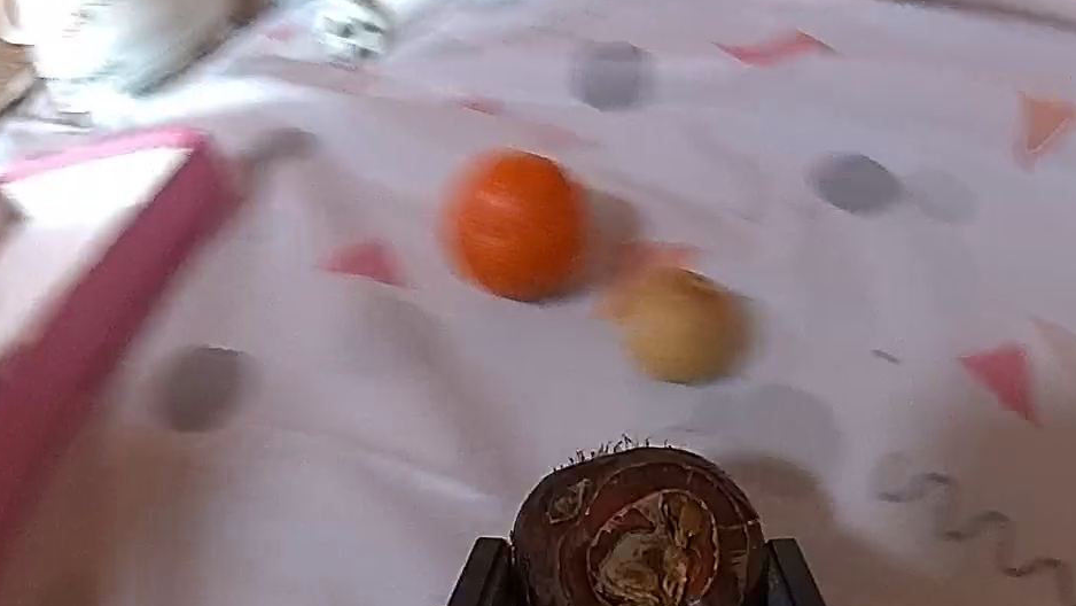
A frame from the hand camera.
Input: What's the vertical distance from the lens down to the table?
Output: 13.2cm
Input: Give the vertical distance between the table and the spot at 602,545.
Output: 3.3cm
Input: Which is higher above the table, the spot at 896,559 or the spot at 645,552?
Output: the spot at 645,552
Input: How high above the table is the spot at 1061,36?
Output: 1.6cm
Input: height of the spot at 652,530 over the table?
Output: 3.3cm
